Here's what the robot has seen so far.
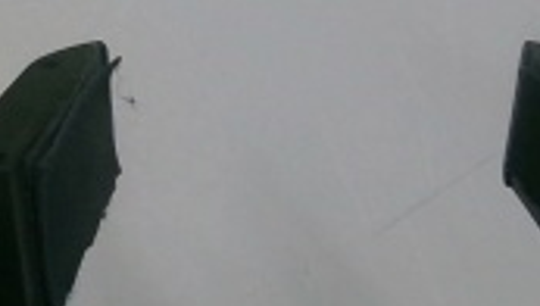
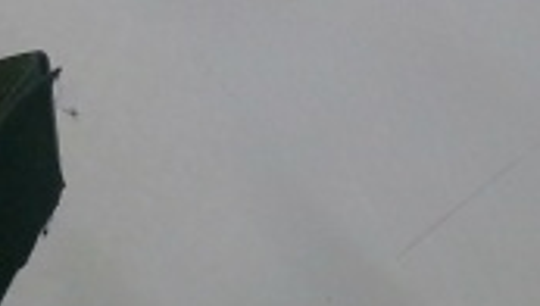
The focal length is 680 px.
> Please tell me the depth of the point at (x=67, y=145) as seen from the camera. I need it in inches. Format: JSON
{"value_in": 8.4}
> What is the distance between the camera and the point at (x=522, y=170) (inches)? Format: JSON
{"value_in": 10.2}
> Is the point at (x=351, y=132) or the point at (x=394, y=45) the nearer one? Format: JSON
{"value": "point at (x=351, y=132)"}
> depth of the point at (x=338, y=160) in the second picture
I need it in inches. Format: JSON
{"value_in": 9.4}
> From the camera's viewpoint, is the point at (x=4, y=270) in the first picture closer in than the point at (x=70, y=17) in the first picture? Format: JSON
{"value": true}
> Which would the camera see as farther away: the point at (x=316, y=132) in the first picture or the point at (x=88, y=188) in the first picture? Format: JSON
{"value": "point at (x=316, y=132) in the first picture"}
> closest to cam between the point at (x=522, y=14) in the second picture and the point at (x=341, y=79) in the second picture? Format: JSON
{"value": "point at (x=341, y=79) in the second picture"}
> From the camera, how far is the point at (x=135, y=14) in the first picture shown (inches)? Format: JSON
{"value_in": 10.5}
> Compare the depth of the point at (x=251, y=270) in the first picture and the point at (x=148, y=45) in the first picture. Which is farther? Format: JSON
{"value": "point at (x=148, y=45) in the first picture"}
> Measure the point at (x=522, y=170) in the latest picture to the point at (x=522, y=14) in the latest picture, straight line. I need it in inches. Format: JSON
{"value_in": 5.0}
